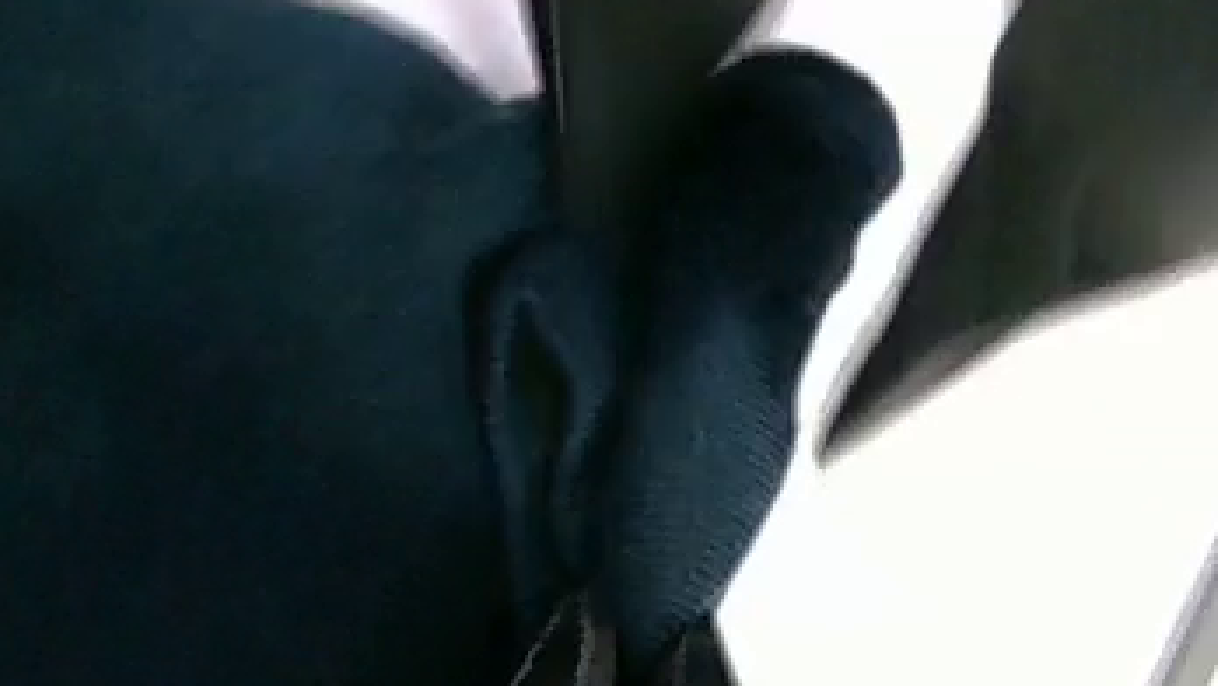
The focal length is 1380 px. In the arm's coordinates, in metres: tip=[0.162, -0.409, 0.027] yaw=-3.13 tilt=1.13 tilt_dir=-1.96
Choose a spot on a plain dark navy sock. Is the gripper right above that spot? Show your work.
Plain dark navy sock: at (15, 386)
Where the gripper would land: (592, 624)
Error right in the image ~ -0.063 m
Error up in the image ~ 0.021 m
Image right, in the arm's axes = (cos(yaw), sin(yaw)) = (cos(-3.13), sin(-3.13)) = (-1.000, -0.012)
Image up, in the arm's axes = (-sin(yaw), cos(yaw)) = (0.012, -1.000)
Move = error right * image right + error up * image up = -0.063 * (-1.000, -0.012) + 0.021 * (0.012, -1.000) = (0.063, -0.020) m
New position = tip + move = (0.162, -0.409) + (0.063, -0.020) = (0.225, -0.429) m
Length of the move = sqrt(0.063**2 + (-0.020)**2) = 0.066 m
Lined up (within 0.02 m)? 0.066 >= 0.02, so no
